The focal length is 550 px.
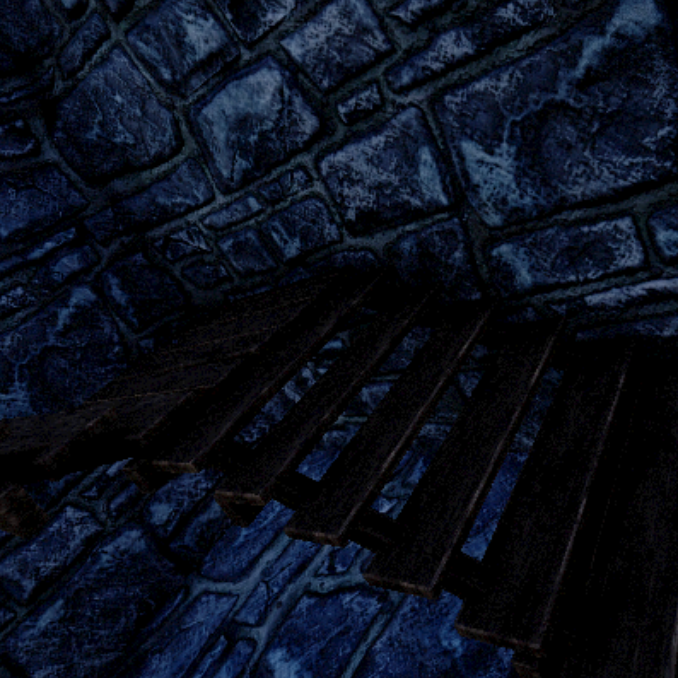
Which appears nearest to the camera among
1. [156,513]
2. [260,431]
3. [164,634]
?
[164,634]

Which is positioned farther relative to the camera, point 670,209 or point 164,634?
point 164,634

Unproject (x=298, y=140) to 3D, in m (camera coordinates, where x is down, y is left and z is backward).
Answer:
(-1.24, 0.24, -3.33)

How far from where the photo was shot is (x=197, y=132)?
381 centimetres

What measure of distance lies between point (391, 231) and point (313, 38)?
1160 mm

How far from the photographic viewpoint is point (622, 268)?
260 centimetres

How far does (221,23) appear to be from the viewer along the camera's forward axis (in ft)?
10.3

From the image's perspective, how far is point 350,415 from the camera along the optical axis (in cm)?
482

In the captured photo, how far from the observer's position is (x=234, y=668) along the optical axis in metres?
3.72

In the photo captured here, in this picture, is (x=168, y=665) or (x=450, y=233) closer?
(x=450, y=233)

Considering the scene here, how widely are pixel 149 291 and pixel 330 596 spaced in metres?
2.85

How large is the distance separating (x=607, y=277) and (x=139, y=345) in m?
3.74

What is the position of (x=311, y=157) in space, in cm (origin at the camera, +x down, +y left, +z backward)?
(-114, 16, -335)

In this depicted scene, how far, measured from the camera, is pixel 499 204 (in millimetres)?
2789

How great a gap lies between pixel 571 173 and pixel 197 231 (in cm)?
302

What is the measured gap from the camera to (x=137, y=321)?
4.84m

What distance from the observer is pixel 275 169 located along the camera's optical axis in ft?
11.8

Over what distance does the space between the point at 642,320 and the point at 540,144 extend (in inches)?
42.3

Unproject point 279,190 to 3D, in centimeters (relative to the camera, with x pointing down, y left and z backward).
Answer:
(-102, 39, -369)

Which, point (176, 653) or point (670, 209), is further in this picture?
point (176, 653)

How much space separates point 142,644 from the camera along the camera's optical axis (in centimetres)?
447

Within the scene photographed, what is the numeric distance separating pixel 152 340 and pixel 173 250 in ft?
2.61

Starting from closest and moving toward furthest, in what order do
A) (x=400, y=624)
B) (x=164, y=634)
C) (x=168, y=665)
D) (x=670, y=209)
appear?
(x=670, y=209) → (x=400, y=624) → (x=168, y=665) → (x=164, y=634)
